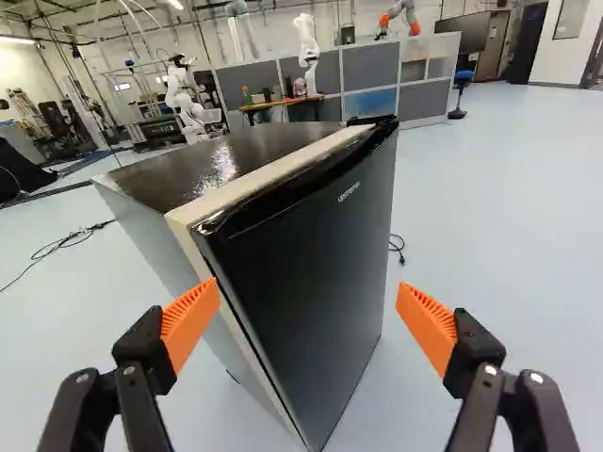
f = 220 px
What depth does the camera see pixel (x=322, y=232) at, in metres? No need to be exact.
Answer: Approx. 0.33 metres
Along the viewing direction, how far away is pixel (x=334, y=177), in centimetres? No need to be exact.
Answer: Approx. 32 centimetres
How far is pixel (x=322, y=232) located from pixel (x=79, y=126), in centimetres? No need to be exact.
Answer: Approx. 836 centimetres
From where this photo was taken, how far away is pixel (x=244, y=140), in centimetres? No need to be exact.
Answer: Approx. 50 centimetres
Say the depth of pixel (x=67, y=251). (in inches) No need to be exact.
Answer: Approx. 69 inches
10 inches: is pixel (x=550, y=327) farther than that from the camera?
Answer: Yes
